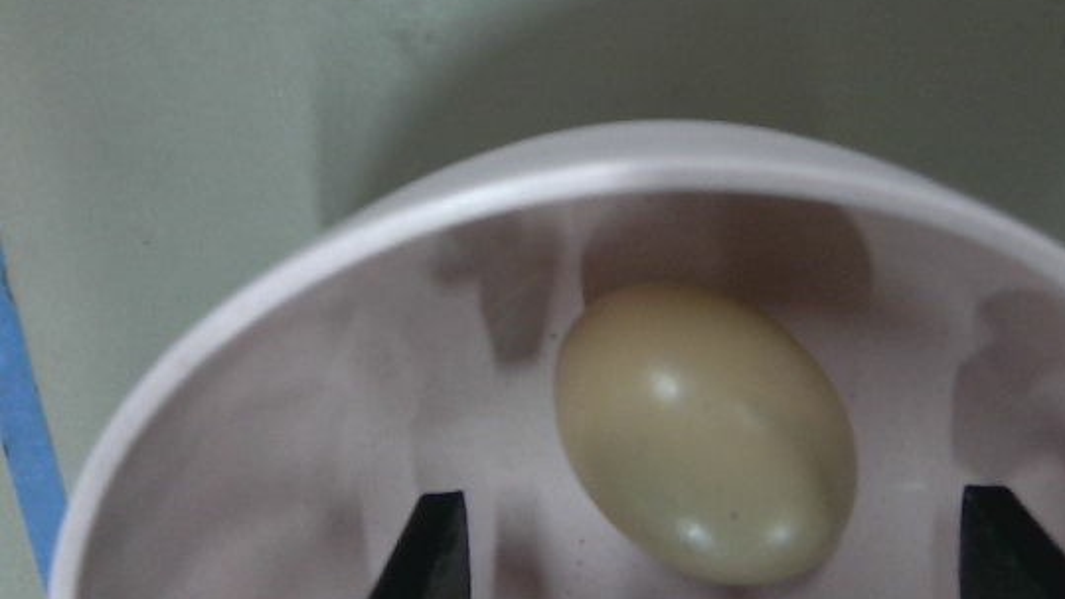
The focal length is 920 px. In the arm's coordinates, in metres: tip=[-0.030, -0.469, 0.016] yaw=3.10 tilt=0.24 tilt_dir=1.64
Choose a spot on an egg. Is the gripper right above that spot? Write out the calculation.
Egg: pixel (706, 433)
Spot straight below the gripper: (708, 523)
Error right in the picture ~ -0.002 m
Error up in the picture ~ 0.028 m
Picture right, in the arm's axes = (cos(yaw), sin(yaw)) = (cos(3.10), sin(3.10)) = (-0.999, 0.042)
Picture up, in the arm's axes = (-sin(yaw), cos(yaw)) = (-0.042, -0.999)
Move = error right * picture right + error up * picture up = -0.002 * (-0.999, 0.042) + 0.028 * (-0.042, -0.999) = (0.001, -0.028) m
Goal = tip + move = (-0.030, -0.469) + (0.001, -0.028) = (-0.029, -0.497) m
Length of the move = sqrt(0.001**2 + (-0.028)**2) = 0.028 m
Lined up (within 0.02 m)? 0.028 >= 0.02, so no
